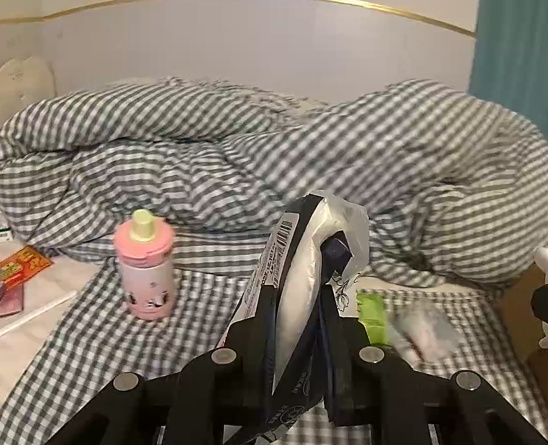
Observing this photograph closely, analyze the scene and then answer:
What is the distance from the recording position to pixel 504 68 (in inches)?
42.73

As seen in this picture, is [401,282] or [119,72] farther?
[119,72]

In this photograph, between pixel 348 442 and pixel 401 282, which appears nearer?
pixel 348 442

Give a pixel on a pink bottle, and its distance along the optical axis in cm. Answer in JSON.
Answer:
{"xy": [145, 268], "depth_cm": 39.0}

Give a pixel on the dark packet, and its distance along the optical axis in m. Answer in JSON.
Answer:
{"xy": [291, 289], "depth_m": 0.104}

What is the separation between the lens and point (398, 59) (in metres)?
1.112

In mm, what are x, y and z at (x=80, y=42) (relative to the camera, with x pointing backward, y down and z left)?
(-1143, -843, 943)

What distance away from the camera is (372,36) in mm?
1078

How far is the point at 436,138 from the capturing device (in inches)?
16.84

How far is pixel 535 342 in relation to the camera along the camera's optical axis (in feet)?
0.983

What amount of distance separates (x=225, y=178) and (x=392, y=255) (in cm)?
31.8

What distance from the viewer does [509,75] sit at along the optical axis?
3.599 feet

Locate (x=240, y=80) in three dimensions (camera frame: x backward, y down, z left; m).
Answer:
(-1.220, -0.581, 0.145)

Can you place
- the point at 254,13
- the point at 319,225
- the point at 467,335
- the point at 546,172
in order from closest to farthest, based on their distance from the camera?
the point at 319,225 < the point at 467,335 < the point at 546,172 < the point at 254,13

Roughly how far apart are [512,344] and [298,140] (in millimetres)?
468

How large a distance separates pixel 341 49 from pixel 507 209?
37.78 inches

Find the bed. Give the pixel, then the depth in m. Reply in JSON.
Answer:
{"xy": [107, 350], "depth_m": 0.363}

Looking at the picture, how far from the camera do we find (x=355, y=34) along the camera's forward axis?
1.084 m

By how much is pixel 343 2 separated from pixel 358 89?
1.217 feet

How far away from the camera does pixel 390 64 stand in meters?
1.128
